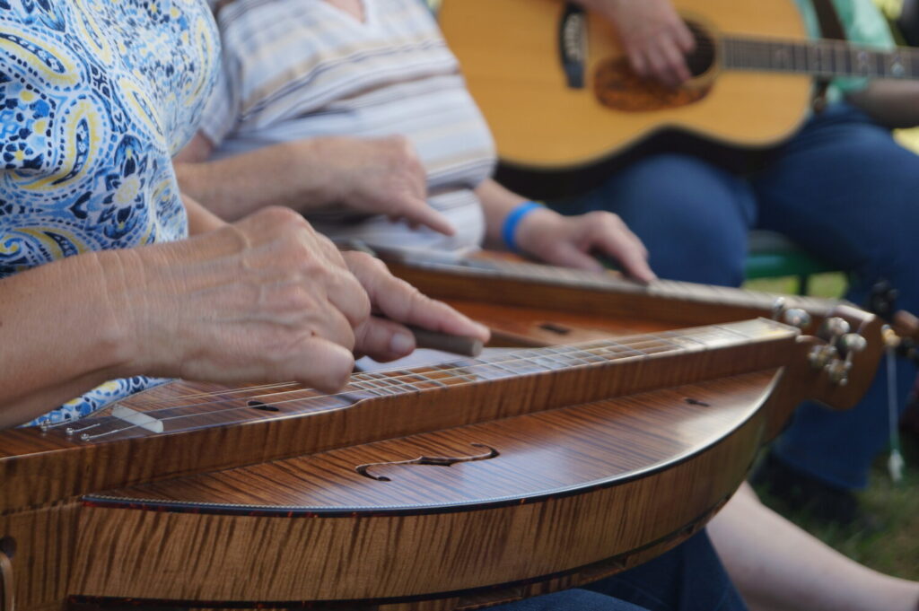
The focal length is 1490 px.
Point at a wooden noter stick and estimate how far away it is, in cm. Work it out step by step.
Pixel: (447, 342)
Edge pixels: (412, 334), (481, 349)
Size in pixels = √((481 − 412)² + (349 − 334)²) = 71 px
Actual size ≈ 4.5 cm
Depth = focal length × actual size ÷ size in pixels = 1490 × 4.5 ÷ 71 = 94.4 cm
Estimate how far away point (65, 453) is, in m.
0.730
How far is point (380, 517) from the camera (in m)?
0.765
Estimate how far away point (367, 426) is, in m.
0.839
